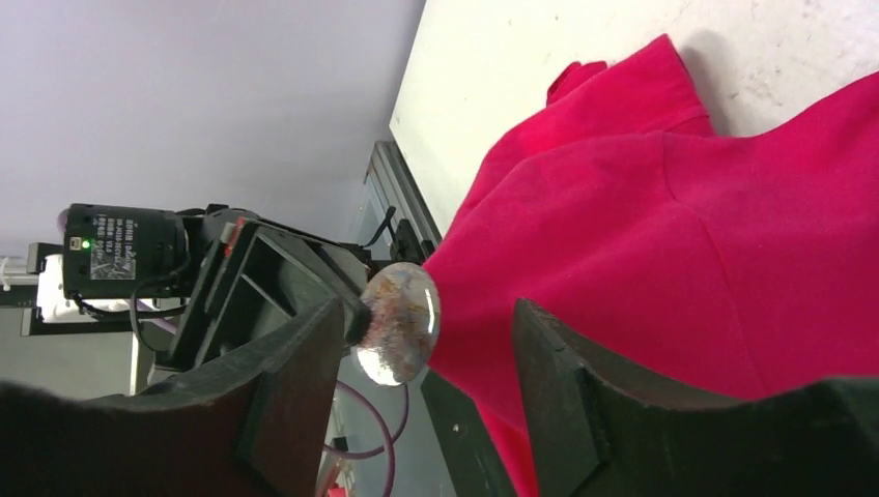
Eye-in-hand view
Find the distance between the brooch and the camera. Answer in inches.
6.0 in
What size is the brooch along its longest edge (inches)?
1.7 in
